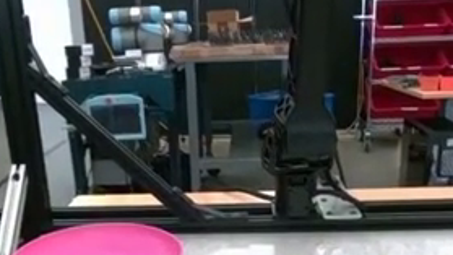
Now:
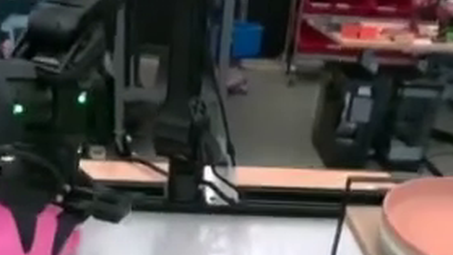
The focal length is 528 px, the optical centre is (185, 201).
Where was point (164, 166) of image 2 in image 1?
[268, 191]
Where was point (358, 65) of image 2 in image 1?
[441, 119]
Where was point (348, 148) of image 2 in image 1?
hidden
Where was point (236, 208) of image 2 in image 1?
[359, 223]
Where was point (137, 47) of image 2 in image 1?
[210, 123]
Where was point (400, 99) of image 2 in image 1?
out of view
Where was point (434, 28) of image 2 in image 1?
out of view
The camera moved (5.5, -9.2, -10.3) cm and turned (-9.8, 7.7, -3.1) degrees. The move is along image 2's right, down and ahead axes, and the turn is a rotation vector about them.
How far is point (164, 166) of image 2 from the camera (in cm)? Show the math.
In image 1: (268, 191)
Lens distortion: small
Without the rotation = (268, 191) rotated by (9.8, -7.7, 3.1) degrees = (200, 103)
Shift in y = 103 - 166 = -63 px
Pixels from centre = 103 - 201 = -98 px
Depth = (focal length * move down - pixels from centre * move ahead) / shift = (528 * (-9.2) - (-98) * (-10.3)) / (-63) = (-4857.6 - 1009.4) / (-63) = -5867 / (-63) = 93.1 cm
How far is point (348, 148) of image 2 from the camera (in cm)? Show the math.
In image 1: hidden, so can't triangulate
Depth by eye ≈ 294.2 cm
